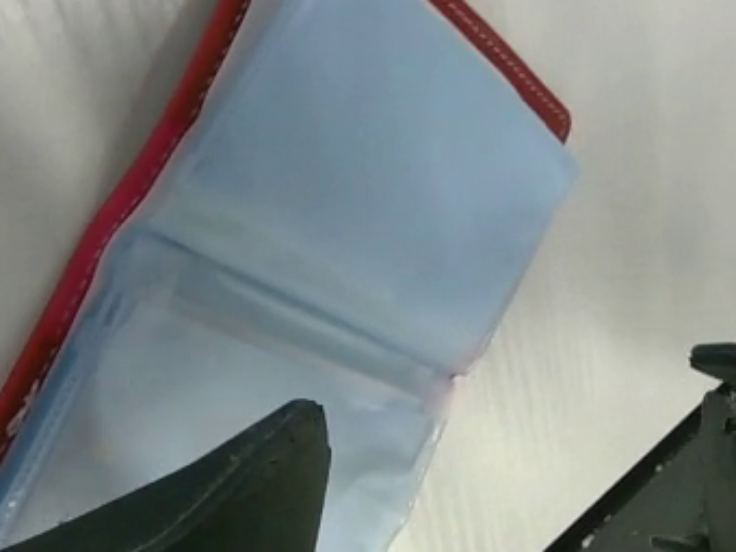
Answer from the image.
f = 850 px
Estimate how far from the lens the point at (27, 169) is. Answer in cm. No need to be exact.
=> About 15 centimetres.
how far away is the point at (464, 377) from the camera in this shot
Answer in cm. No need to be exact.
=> About 23 centimetres.
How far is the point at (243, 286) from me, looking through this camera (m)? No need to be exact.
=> About 0.17 metres.
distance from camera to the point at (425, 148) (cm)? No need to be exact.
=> About 19 centimetres.
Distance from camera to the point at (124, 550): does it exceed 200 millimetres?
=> No.
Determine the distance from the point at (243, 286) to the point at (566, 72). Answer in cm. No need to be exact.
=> About 11 centimetres.
